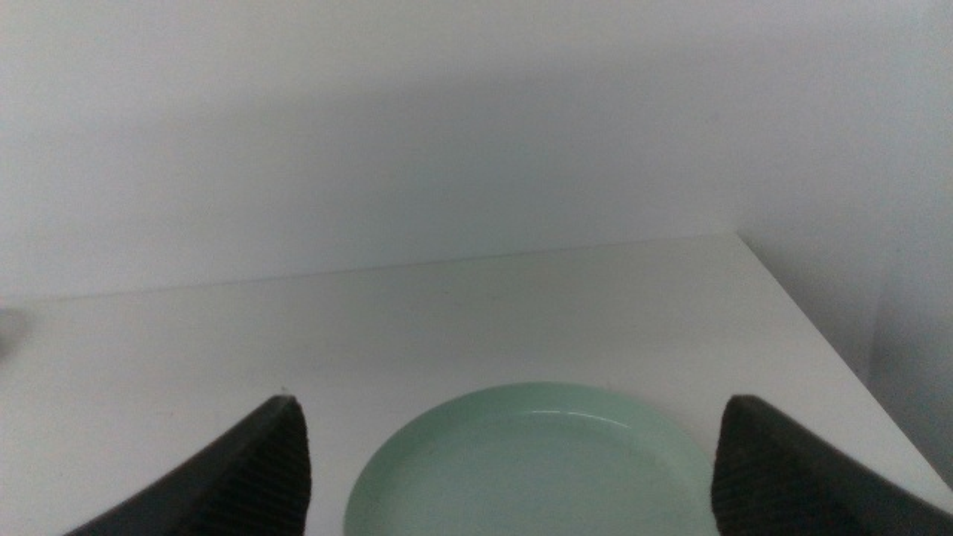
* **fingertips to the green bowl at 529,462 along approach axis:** 22 cm
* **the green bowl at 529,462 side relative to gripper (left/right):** right
